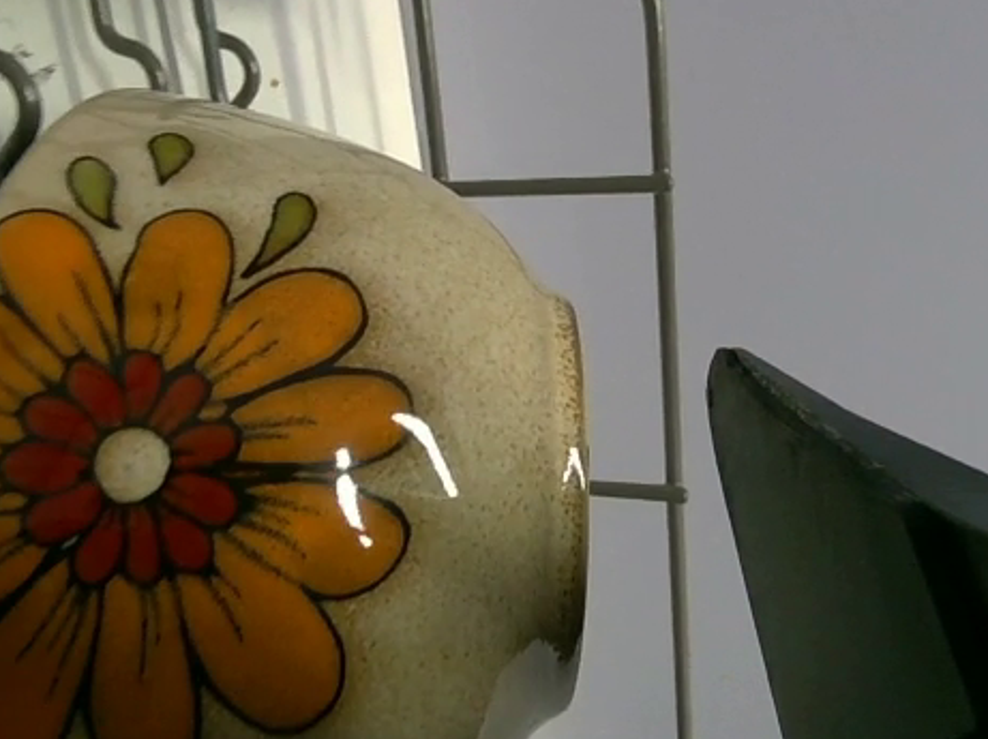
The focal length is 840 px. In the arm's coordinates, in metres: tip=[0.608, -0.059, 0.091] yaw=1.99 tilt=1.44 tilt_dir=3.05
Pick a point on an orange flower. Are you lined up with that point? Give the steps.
Orange flower: pixel (129, 517)
Where the gripper would land if lowered straight down: (144, 359)
Error right in the image ≈ -0.080 m
Error up in the image ≈ -0.018 m
Image right, in the arm's axes = (cos(yaw), sin(yaw)) = (cos(1.99), sin(1.99)) = (-0.407, 0.913)
Image up, in the arm's axes = (-sin(yaw), cos(yaw)) = (-0.913, -0.407)
Move = error right × image right + error up × image up = -0.080 × (-0.407, 0.913) + (-0.018) × (-0.913, -0.407) = (0.049, -0.066) m
Target = tip + move = (0.608, -0.059) + (0.049, -0.066) = (0.657, -0.125) m
Distance to move = √(0.049² + (-0.066)²) = 0.082 m
Lined up (within 0.02 m)? 0.082 ≥ 0.02, so no
